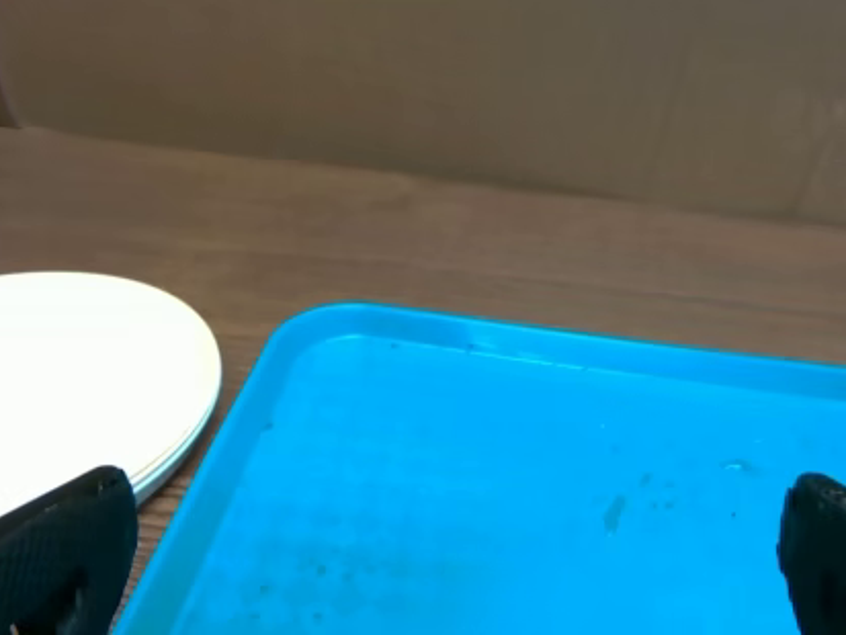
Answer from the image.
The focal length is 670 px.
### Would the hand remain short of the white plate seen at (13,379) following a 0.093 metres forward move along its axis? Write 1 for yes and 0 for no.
1

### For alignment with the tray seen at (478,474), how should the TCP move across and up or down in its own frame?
Right 0.3 inches, down 5.9 inches.

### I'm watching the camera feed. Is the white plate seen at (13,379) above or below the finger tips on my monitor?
Above.

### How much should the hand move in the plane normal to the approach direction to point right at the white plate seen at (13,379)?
Left 8.7 inches, down 4.7 inches.

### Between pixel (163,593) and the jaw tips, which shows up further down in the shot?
Pixel (163,593).

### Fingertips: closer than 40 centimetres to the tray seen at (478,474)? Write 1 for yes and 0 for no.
1

